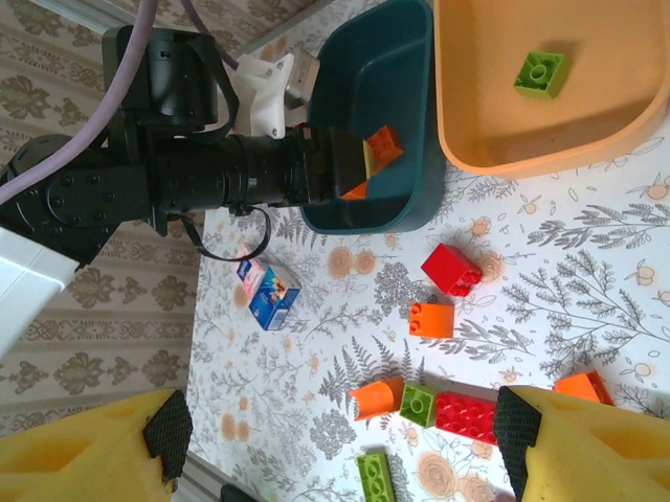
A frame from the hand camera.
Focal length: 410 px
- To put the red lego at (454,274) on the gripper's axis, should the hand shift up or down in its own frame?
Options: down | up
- down
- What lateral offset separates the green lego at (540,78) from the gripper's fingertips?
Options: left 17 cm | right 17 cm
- right 17 cm
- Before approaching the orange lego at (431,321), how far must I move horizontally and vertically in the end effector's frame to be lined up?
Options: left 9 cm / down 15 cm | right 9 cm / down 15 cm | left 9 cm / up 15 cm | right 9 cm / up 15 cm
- right 9 cm / down 15 cm
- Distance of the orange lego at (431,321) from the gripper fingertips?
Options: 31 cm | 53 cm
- 31 cm
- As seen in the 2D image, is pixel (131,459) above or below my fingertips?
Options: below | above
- below
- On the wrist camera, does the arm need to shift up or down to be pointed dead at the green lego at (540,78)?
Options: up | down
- up
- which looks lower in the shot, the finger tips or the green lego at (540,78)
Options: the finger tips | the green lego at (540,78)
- the finger tips
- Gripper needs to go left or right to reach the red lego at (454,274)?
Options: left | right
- right
